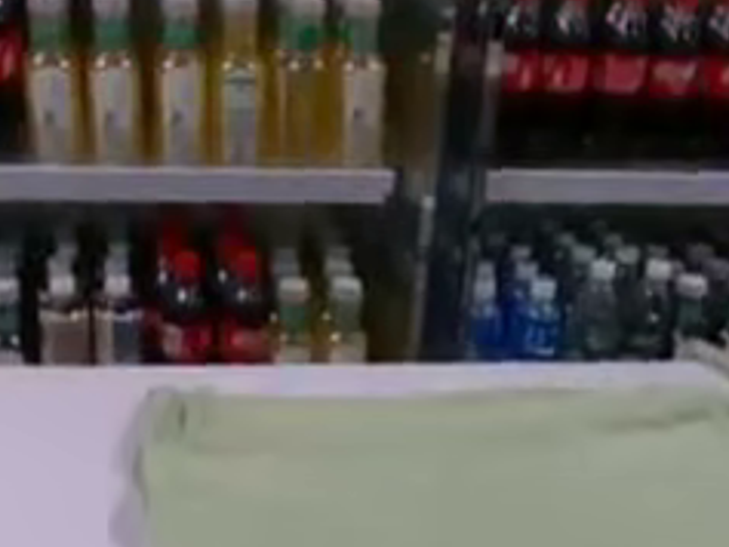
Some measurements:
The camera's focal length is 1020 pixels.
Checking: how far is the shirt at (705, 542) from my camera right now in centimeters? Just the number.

42

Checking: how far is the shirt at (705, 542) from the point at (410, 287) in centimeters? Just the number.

85

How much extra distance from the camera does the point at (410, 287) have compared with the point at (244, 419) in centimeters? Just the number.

79

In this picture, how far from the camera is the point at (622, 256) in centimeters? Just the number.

146

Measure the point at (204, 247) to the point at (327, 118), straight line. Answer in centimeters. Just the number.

24

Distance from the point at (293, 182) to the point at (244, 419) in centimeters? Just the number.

78

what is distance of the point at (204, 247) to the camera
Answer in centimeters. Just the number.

134

